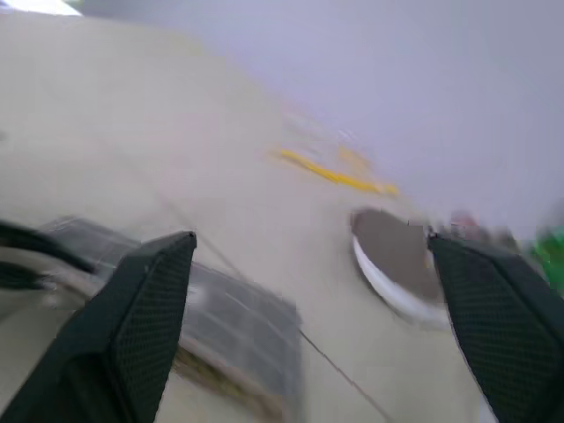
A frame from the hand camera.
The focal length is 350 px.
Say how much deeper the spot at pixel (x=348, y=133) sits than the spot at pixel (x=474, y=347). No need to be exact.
60 cm

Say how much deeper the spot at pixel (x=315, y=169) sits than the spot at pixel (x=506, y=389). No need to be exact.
46 cm

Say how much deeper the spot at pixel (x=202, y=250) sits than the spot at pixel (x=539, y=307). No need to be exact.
26 cm

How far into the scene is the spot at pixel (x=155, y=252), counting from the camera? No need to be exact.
8 cm

